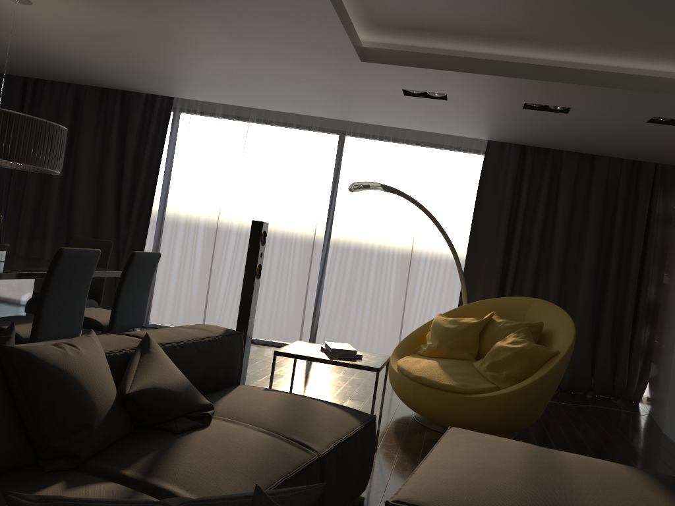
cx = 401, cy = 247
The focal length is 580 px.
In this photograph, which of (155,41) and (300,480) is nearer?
(300,480)

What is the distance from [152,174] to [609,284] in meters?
5.05

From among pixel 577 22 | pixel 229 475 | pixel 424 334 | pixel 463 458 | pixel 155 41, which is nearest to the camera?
pixel 229 475

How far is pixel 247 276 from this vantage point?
11.3 ft

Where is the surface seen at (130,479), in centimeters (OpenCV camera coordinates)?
(-77, 67, 166)

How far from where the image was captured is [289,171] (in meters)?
6.50

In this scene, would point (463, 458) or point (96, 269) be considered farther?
point (96, 269)

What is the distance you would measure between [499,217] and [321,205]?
1.96 m

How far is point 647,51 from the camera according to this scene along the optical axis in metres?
3.67

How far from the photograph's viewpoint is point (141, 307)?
413 cm

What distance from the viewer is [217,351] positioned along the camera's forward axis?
9.32 ft

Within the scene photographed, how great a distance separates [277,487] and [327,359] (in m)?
1.31

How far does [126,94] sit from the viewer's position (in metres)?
6.38

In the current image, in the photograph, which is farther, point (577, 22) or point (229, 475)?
point (577, 22)

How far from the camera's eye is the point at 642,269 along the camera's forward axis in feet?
19.9

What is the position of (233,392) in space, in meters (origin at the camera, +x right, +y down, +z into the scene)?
(-0.81, 0.70, 2.78)

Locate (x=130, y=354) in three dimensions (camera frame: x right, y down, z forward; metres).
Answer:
(-1.08, 0.42, 2.30)

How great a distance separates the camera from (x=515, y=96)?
437cm

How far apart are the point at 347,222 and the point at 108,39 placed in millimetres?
2950

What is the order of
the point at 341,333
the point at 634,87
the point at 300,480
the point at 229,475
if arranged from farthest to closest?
the point at 341,333
the point at 634,87
the point at 300,480
the point at 229,475

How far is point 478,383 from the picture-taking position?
3918 millimetres

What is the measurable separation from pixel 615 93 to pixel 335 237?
11.4ft

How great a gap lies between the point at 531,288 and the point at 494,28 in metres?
3.11
